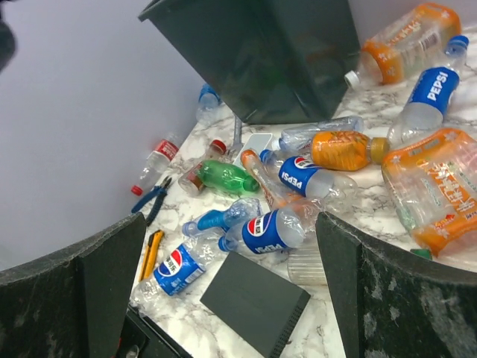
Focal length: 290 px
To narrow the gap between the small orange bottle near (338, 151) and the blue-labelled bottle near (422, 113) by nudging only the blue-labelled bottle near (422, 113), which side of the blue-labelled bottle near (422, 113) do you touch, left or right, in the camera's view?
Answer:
right
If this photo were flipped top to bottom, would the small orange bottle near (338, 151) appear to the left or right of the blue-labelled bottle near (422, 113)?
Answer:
left
